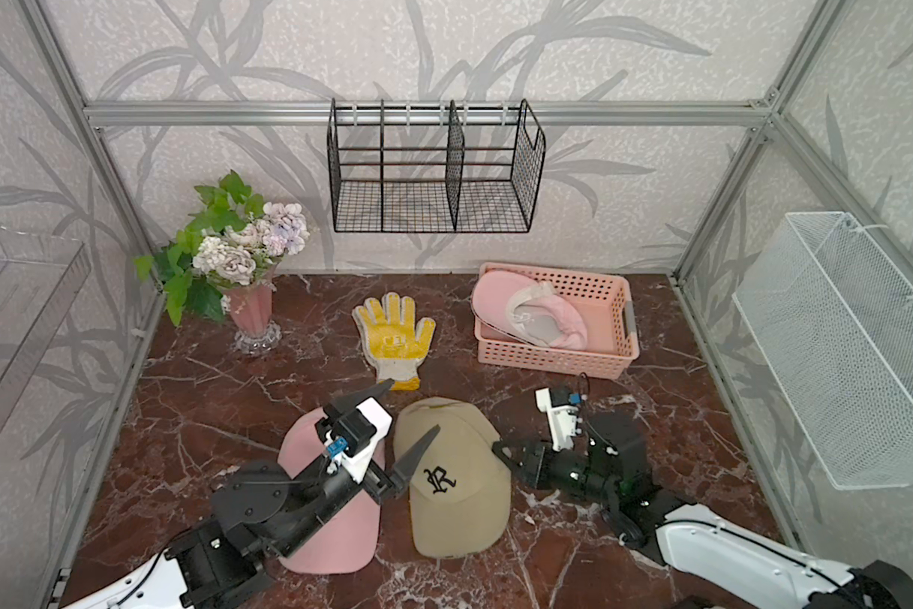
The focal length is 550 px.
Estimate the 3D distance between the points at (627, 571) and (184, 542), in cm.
65.7
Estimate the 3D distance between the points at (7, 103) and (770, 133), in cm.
123.1
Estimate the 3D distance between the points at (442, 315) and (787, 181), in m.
0.660
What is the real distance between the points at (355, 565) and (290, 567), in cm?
9.7
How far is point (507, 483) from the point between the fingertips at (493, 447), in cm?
5.6
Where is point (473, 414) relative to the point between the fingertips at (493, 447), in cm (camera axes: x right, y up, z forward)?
-2.6, 4.6, 2.5
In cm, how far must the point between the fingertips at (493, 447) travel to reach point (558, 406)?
12.5
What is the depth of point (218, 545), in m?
0.532
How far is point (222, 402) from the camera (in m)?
1.033
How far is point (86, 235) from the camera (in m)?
1.016
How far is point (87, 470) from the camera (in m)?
0.991
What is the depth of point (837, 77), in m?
0.851
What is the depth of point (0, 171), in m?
0.796
